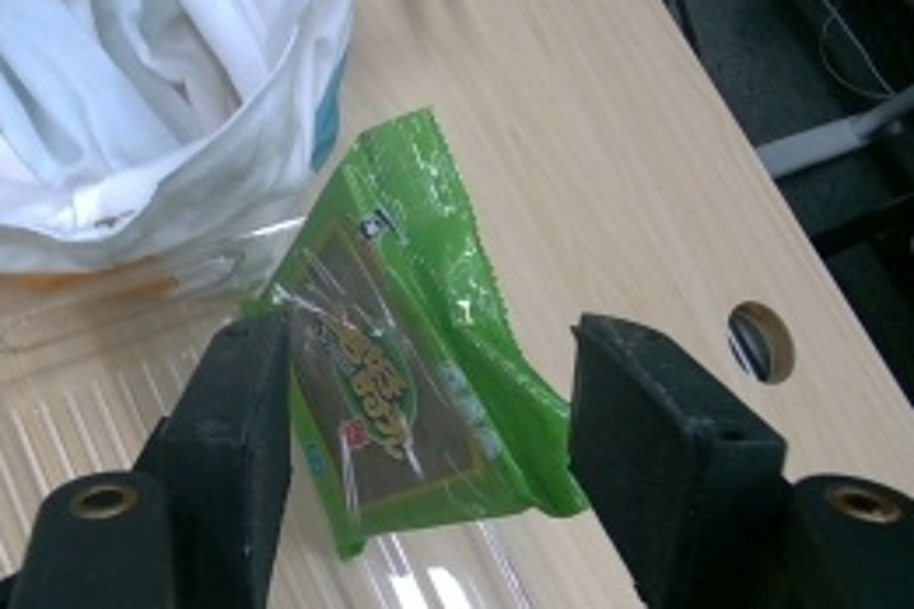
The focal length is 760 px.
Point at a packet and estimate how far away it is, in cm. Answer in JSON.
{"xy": [407, 369], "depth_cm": 22.3}
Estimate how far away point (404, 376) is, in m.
0.226
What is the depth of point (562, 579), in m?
0.346
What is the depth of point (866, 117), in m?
1.452
